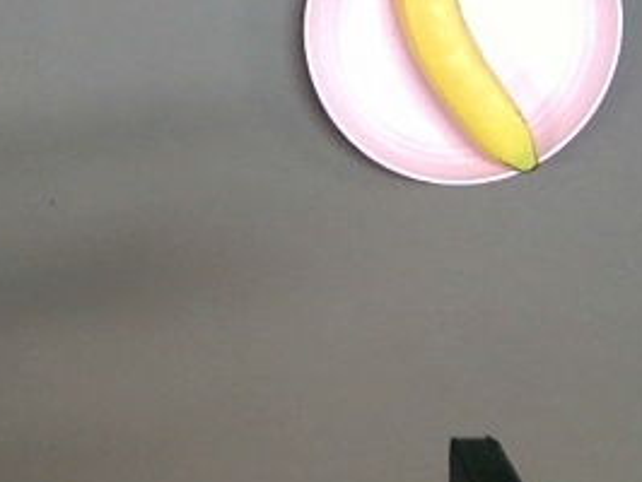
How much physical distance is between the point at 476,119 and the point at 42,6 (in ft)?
0.923

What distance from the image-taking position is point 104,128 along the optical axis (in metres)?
0.596

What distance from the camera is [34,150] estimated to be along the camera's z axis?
1.956ft

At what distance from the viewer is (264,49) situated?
23.19 inches

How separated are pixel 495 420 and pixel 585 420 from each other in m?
0.061

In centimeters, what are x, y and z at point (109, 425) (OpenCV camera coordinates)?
(-14.6, 12.6, 65.2)

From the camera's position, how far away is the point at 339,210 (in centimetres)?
62.2

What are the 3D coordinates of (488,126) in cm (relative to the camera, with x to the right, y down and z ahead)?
(10.0, -7.0, 57.0)

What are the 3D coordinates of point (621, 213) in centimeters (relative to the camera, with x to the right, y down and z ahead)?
(19.6, -2.0, 63.6)

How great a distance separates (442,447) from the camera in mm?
673

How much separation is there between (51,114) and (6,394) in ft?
0.648

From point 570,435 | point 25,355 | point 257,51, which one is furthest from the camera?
point 570,435

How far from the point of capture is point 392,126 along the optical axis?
0.596m

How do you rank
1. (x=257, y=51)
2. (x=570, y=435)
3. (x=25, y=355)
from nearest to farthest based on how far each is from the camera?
(x=257, y=51)
(x=25, y=355)
(x=570, y=435)

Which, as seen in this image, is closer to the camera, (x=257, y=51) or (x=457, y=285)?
(x=257, y=51)

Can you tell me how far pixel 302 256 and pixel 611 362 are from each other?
22.2 cm

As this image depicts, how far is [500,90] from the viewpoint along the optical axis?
1.862 ft

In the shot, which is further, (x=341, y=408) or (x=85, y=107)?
(x=341, y=408)

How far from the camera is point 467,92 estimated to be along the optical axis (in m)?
0.564

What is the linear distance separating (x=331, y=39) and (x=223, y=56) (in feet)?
0.232

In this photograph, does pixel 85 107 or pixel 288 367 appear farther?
pixel 288 367

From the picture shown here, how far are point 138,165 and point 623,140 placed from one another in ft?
1.038

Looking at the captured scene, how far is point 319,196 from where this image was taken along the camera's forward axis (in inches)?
24.35
